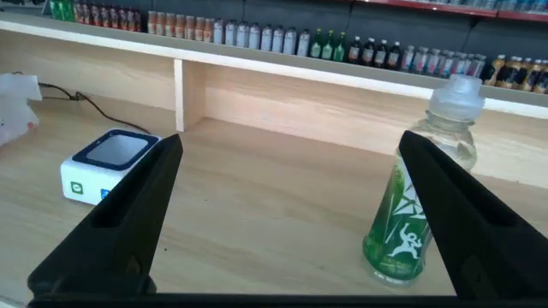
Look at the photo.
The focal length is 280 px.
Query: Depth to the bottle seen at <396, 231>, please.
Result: Approximately 28.4 cm
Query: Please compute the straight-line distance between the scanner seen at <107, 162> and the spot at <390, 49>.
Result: Approximately 184.9 cm
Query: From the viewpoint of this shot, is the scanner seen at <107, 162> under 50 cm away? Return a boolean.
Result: True
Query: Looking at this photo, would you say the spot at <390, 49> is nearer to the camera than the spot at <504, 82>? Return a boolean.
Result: False
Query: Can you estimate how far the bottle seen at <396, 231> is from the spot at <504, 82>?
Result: Approximately 177.5 cm
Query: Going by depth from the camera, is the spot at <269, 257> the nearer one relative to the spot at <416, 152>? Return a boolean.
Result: False
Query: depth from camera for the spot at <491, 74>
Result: Approximately 161.4 cm
